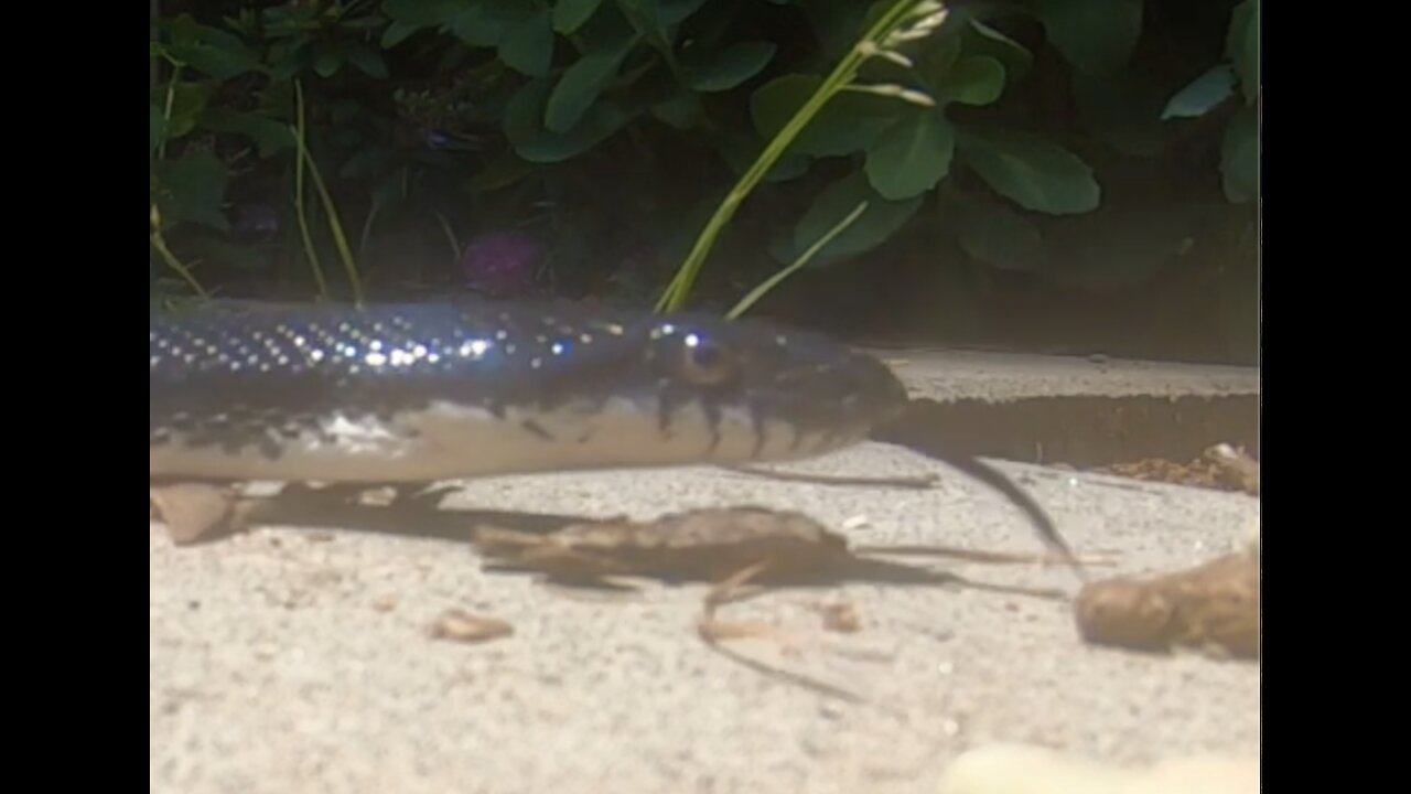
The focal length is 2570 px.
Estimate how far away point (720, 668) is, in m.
0.349
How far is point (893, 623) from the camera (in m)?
0.356
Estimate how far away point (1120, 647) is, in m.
0.356
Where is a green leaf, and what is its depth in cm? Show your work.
Position in the image: (1031, 171)
Endpoints: (958, 139), (1099, 201)
Size in the image = √((1099 − 958)² + (201 − 139)²) = 154 px
Physical size ≈ 2.4 cm
Depth = focal length × physical size / size in the image = 2570 × 2.4 / 154 = 40.1 cm
